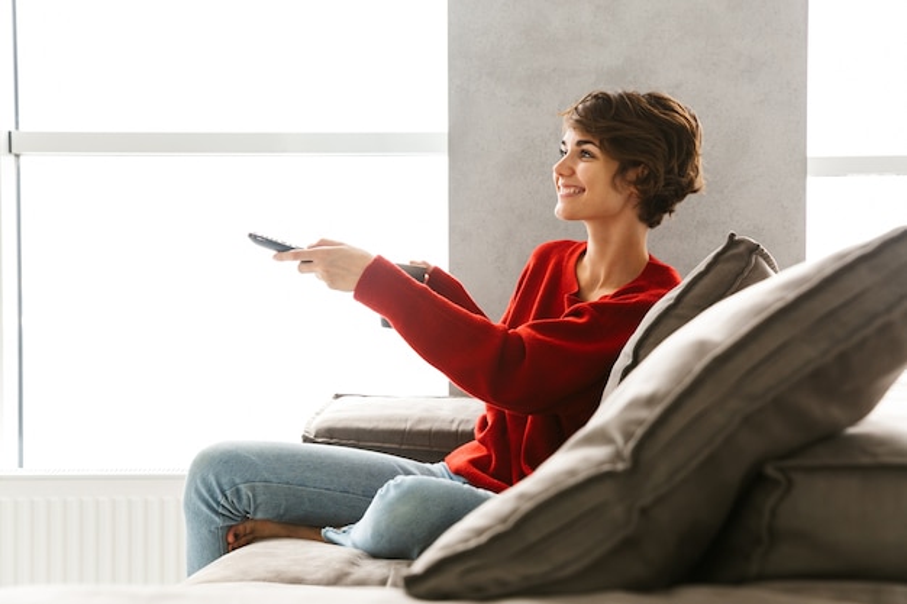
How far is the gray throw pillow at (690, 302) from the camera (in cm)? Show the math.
Edges: (603, 394), (777, 266)
Actual size ≈ 30.6 cm
Size in the image = √((777 - 603)² + (394 - 266)²) = 216 px
Focal length ≈ 1010 px
Depth = focal length · actual size / size in the image = 1010 · 30.6 / 216 = 143.1 cm
